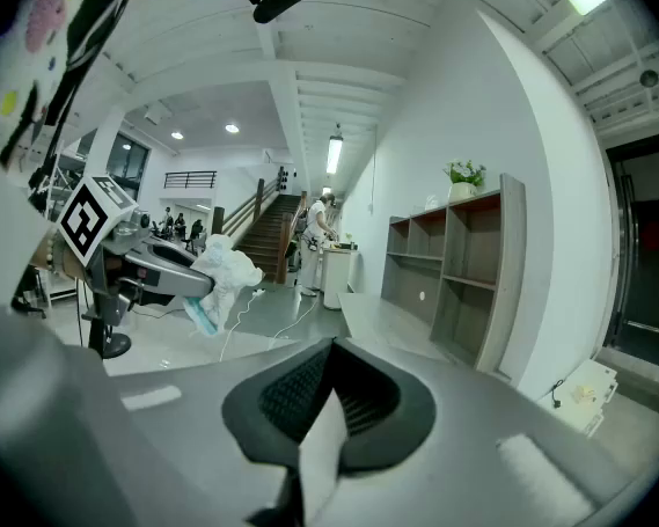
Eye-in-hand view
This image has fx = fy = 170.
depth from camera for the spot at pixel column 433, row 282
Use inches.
Depth: 34.1 in.
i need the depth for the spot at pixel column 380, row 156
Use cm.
The camera is 193.1 cm from the spot at pixel column 380, row 156.
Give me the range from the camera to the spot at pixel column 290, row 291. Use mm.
The camera is 2850 mm from the spot at pixel column 290, row 291.
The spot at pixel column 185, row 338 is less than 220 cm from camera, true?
Yes.
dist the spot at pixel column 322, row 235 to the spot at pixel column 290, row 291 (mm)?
Somewhere around 1060 mm.
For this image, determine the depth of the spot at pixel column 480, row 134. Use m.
Around 0.494 m.
